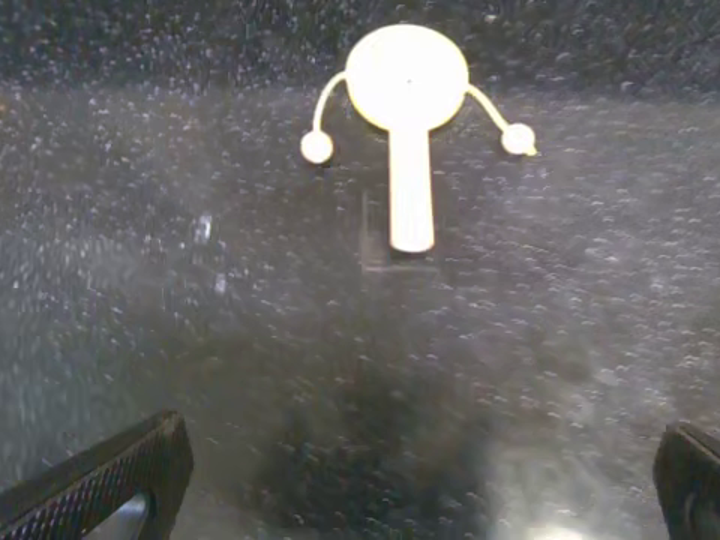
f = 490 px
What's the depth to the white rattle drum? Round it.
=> Approximately 20 centimeters.
